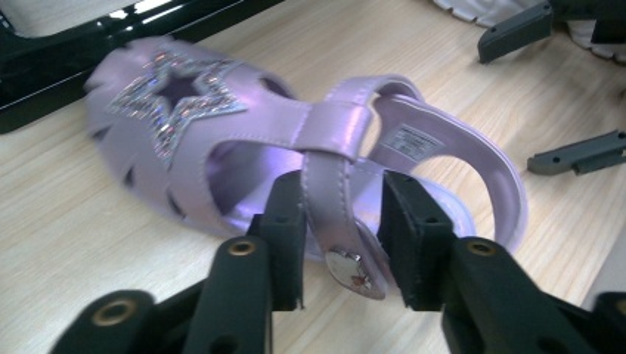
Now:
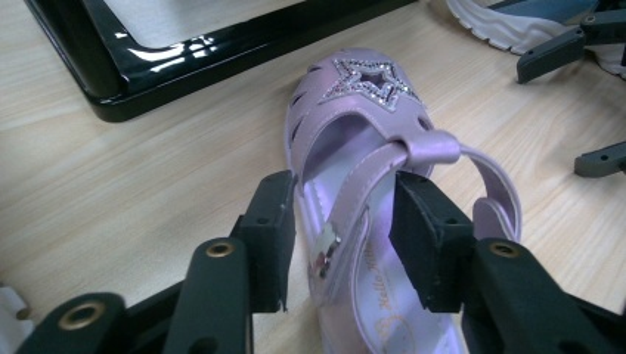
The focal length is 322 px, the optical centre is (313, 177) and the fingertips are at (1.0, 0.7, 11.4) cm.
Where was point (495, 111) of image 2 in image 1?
[450, 99]
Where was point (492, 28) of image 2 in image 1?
out of view
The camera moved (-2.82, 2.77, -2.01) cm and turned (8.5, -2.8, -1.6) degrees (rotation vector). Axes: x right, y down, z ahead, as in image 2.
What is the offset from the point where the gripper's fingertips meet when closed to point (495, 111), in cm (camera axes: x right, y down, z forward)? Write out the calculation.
In image 1: (450, 99)
Lens distortion: small
Corrected for the turn = (450, 99) rotated by (-8.5, 2.8, 1.6) degrees = (467, 151)
Parallax in y = 151 - 111 = 40 px
Pixels from centre = 151 - 177 = -26 px
Depth = (focal length × move down - pixels from centre × move ahead) / parallax = (322 × 2.77 - (-26) × (-2.01)) / 40 = (891.94 - 52.26) / 40 = 839.68 / 40 = 21.0 cm
Right of the camera ≈ 12.0 cm
Down from the camera ≈ -4.4 cm
Offset = (right, down, depth) - fingertips = (12.0, -4.4, 21.0) - (1.0, 0.7, 11.4) = (11.0, -5.1, 9.6) cm
Between the fingers? no
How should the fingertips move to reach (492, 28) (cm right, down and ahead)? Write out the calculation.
In image 1: out of view, so can't triangulate
Estimated depth ≈ 24.2 cm
Right of the camera ≈ 13.6 cm
Down from the camera ≈ -11.3 cm
Offset = (right, down, depth) - fingertips = (13.6, -11.3, 24.2) - (1.0, 0.7, 11.4) = (12.6, -12.0, 12.8) cm
Between the fingers? no
